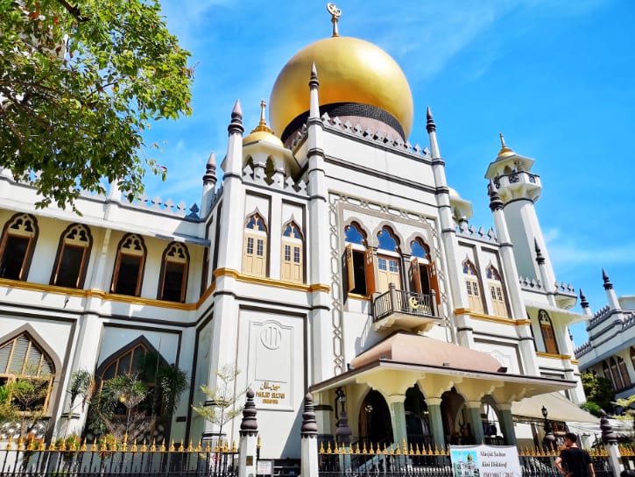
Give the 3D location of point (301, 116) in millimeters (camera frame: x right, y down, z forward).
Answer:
(-616, -4772, 18391)

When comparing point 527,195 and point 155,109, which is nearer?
point 155,109

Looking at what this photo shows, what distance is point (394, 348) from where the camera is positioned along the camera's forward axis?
36.6ft

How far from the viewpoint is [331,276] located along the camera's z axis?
44.6 feet

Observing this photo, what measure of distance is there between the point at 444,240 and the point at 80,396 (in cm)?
1176

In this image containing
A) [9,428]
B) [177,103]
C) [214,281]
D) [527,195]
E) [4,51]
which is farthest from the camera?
[527,195]

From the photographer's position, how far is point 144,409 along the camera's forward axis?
476 inches

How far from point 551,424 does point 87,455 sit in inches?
555

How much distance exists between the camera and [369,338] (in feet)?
43.3

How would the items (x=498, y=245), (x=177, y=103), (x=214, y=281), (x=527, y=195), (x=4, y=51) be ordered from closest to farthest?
(x=4, y=51) < (x=177, y=103) < (x=214, y=281) < (x=498, y=245) < (x=527, y=195)

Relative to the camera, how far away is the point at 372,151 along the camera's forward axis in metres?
16.2

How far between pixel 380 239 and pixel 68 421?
9.73m

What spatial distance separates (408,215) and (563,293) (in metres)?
9.64

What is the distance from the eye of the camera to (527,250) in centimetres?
2364

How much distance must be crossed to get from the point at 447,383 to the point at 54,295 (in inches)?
402

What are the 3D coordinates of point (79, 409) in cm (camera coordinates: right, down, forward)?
(-570, 410, 1127)

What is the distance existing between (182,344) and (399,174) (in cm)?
902

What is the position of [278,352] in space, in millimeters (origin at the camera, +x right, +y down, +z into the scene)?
(-977, 2876, 11938)

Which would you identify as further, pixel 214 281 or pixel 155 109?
pixel 214 281

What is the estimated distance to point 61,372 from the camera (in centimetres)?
1173

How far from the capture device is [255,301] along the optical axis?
40.1 feet

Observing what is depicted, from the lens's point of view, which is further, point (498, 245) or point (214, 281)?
point (498, 245)

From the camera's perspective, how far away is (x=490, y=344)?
1562 cm
